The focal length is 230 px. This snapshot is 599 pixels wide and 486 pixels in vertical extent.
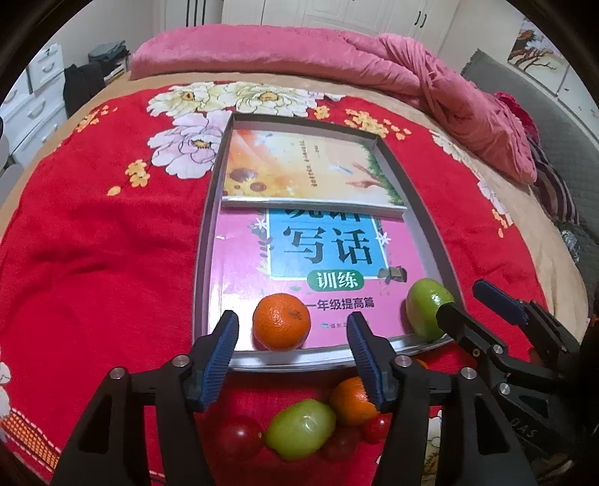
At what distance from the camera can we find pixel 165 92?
0.302 metres

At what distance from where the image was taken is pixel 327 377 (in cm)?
15.3

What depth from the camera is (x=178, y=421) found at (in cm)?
4.7

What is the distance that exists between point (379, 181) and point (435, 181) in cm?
12.6

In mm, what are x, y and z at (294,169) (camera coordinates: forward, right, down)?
(247, -1, -97)

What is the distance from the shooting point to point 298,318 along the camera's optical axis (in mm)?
141

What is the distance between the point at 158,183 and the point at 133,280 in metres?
0.105

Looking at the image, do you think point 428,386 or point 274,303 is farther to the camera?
point 274,303

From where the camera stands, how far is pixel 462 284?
0.730ft

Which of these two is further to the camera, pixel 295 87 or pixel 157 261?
pixel 295 87

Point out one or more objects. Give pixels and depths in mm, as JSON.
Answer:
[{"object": "tray", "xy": [202, 269], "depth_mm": 156}, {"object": "orange", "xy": [282, 326], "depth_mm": 136}]

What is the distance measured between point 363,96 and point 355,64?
0.417 ft

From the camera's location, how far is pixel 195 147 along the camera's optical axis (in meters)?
0.248

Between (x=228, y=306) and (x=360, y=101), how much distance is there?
467 mm

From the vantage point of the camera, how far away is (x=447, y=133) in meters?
0.504

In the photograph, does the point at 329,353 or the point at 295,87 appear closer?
the point at 329,353

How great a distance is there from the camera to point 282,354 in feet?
0.500

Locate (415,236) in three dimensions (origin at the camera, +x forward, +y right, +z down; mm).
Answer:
(241, 138, -22)
